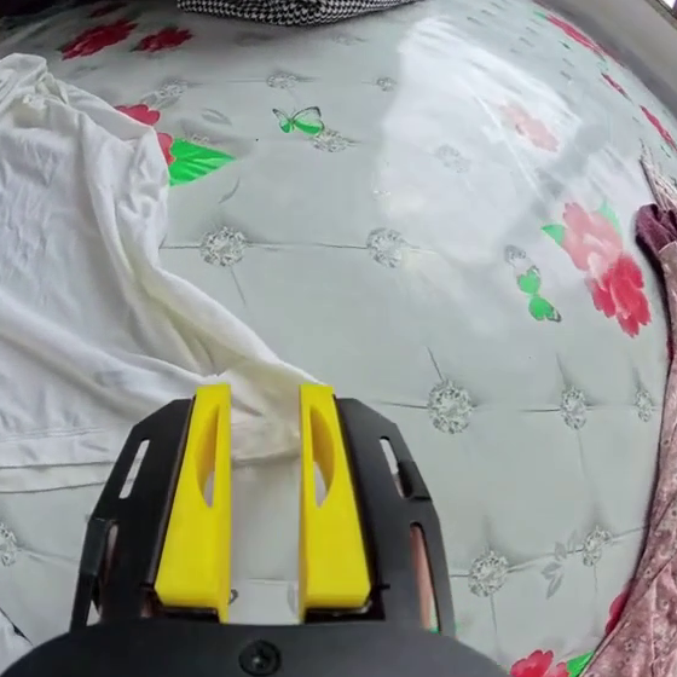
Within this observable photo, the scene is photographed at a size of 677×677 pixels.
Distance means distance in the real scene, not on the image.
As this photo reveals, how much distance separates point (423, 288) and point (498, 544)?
184 mm

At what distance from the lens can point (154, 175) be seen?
0.767 feet

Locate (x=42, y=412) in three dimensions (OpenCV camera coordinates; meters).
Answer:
(-0.199, 0.044, 0.167)

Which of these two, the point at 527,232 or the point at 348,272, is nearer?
the point at 348,272

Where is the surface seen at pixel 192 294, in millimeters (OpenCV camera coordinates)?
(-87, -29, 194)

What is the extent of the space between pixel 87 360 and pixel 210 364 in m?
0.085

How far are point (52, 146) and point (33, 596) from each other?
1.340 feet

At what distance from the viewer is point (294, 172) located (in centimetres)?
26.0

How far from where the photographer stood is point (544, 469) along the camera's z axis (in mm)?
222

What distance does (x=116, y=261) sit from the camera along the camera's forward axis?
202mm

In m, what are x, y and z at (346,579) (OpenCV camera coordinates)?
(0.004, 0.046, 0.056)

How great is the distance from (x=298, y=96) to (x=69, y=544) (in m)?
0.429

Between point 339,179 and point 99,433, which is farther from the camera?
point 339,179

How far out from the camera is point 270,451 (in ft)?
0.614

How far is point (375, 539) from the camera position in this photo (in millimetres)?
65

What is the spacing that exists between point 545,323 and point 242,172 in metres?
0.267

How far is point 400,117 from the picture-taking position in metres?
0.307

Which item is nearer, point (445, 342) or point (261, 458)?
point (261, 458)

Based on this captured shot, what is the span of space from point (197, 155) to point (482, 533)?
1.183 feet

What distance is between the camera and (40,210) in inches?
8.45

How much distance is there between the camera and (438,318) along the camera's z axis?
0.781 feet
